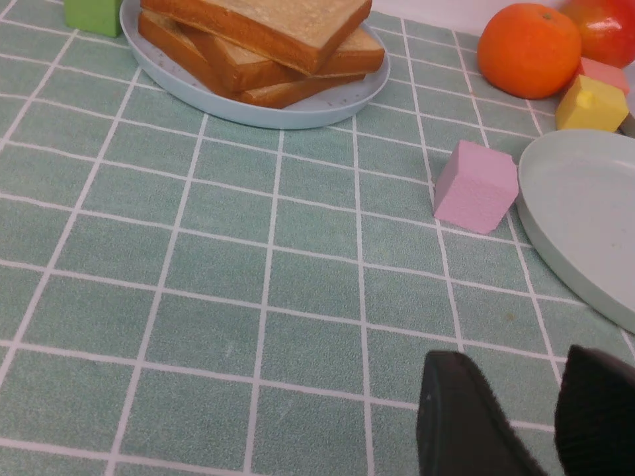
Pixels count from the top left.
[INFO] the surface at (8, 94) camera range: 14.1 in
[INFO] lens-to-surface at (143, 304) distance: 10.7 in
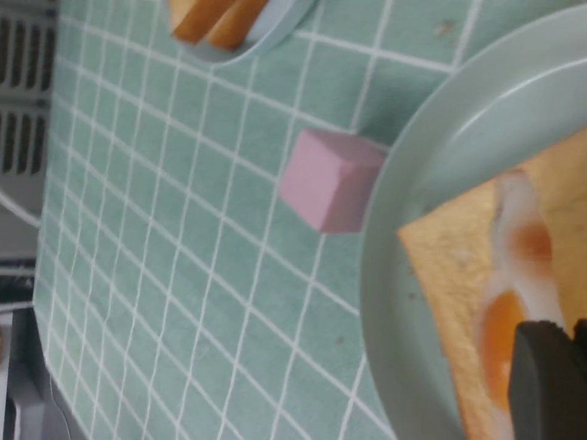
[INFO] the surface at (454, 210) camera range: 7.8 in
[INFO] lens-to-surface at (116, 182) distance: 19.9 in
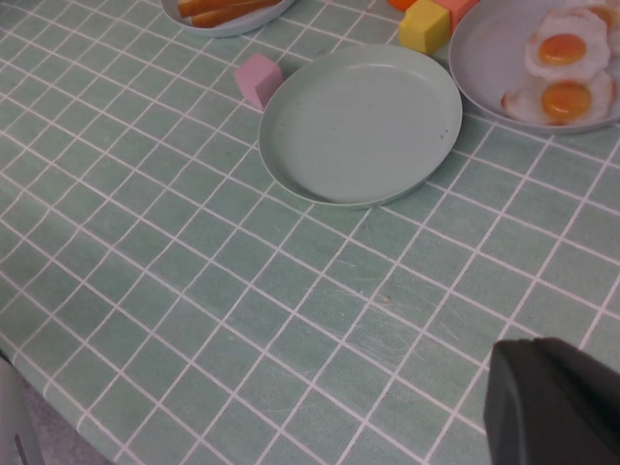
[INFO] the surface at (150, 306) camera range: 20.1 in
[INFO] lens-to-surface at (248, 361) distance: 18.2 in
